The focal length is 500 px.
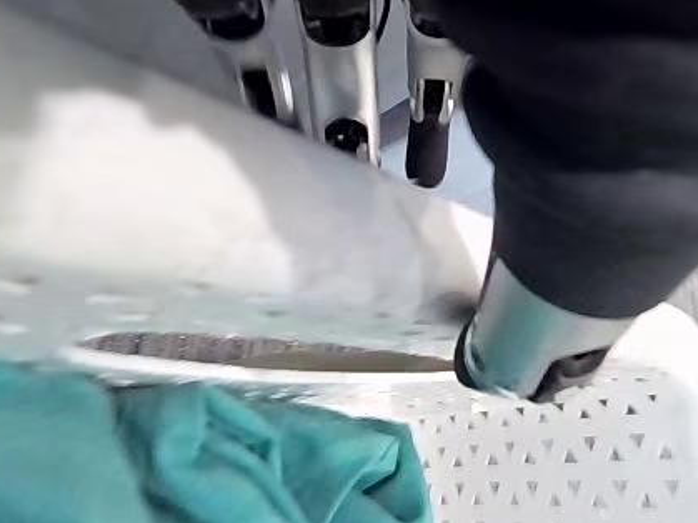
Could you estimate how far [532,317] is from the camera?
0.086 metres

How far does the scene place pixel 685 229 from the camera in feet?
0.185

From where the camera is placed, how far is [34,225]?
0.073m

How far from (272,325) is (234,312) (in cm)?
1.3

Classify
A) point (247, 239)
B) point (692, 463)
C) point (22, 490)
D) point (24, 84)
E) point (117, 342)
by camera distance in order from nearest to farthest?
point (24, 84) < point (247, 239) < point (22, 490) < point (117, 342) < point (692, 463)

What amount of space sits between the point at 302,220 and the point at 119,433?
0.260 feet

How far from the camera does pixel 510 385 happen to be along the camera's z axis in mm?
107

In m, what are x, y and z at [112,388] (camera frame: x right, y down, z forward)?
(-0.062, 0.034, 0.147)

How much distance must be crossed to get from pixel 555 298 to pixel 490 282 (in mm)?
14

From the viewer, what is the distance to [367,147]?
0.456ft

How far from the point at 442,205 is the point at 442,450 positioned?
154mm

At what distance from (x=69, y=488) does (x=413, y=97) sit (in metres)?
0.132

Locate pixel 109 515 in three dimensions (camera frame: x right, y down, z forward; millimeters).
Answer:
(-51, 55, 121)

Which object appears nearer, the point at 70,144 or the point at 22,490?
the point at 70,144

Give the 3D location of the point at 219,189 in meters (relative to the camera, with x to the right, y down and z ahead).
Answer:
(-0.021, -0.012, 0.085)

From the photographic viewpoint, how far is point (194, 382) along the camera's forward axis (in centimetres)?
15.3

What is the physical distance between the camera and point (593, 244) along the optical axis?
0.063 m

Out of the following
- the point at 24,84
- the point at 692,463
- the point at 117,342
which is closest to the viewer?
the point at 24,84

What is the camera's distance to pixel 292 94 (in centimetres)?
13.1

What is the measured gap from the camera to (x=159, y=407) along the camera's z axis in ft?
0.479

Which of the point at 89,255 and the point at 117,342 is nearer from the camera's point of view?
the point at 89,255

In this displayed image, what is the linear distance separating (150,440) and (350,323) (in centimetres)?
6.3

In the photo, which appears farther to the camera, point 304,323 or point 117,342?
point 117,342
